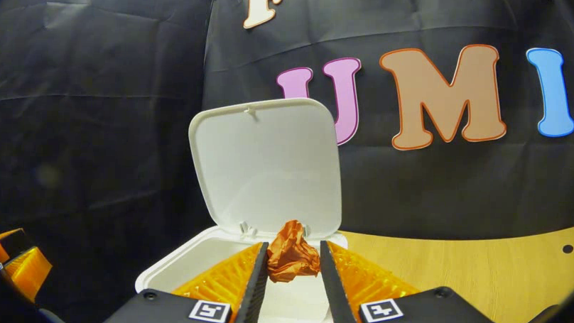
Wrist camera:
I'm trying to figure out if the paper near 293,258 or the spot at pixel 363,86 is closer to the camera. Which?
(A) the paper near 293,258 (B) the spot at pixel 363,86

A

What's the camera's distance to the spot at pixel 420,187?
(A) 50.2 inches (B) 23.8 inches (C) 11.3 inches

B

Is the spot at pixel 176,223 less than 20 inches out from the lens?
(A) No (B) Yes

A

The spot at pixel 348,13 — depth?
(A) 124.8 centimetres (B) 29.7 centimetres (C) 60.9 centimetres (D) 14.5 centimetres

C

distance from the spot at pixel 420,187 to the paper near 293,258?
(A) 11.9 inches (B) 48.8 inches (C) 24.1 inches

C

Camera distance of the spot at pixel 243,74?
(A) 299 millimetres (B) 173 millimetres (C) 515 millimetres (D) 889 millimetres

D

